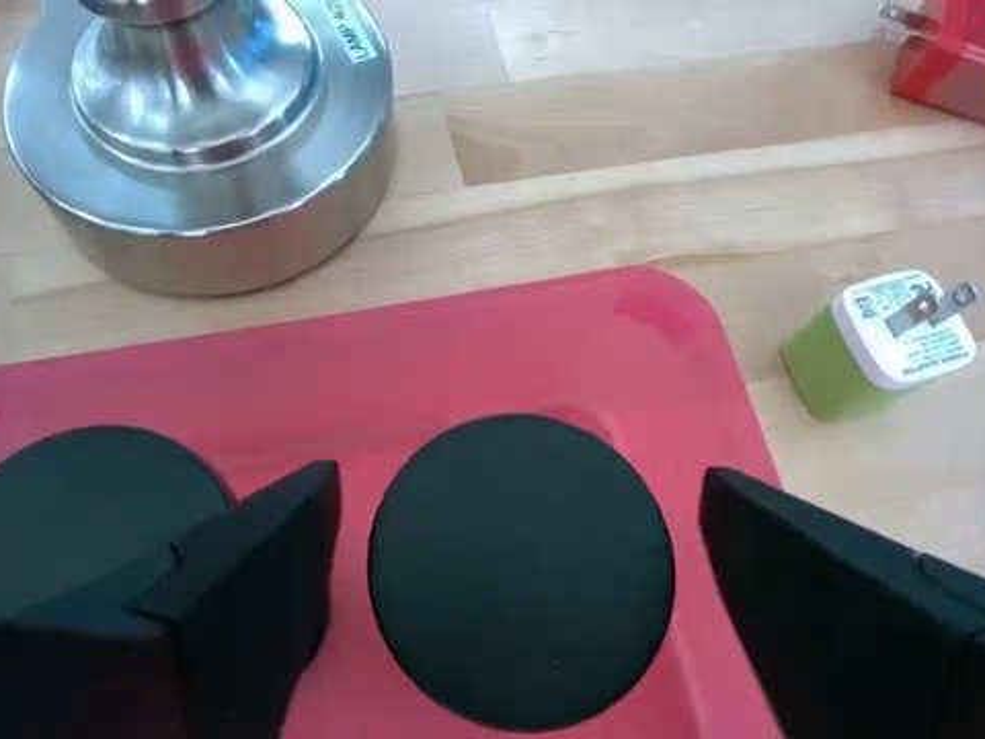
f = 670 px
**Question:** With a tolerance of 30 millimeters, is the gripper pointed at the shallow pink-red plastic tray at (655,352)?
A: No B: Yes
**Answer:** A

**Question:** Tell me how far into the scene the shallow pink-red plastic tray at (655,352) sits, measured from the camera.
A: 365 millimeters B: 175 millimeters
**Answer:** B

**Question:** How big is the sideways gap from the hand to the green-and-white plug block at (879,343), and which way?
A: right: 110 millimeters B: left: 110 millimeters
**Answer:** A

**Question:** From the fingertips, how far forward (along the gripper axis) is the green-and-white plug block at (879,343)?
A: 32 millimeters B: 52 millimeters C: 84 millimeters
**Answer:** C

